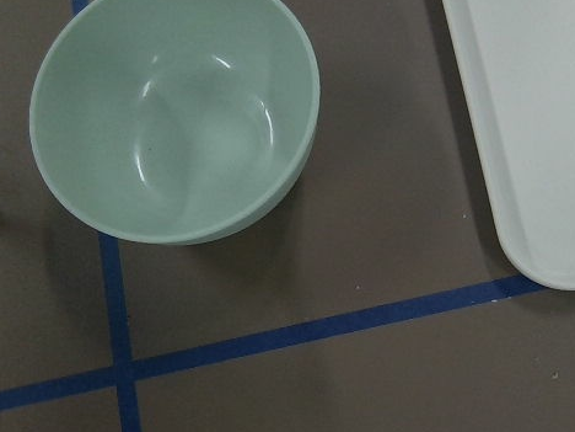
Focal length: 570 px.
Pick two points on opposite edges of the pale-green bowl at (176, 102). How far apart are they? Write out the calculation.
Real size ≈ 13.5 cm
Edges: (30, 109), (320, 109)
Size in the image = 320 − 30 = 290 px
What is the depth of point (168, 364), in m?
0.291
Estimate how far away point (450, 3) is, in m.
0.307
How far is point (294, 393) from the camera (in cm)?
28.2
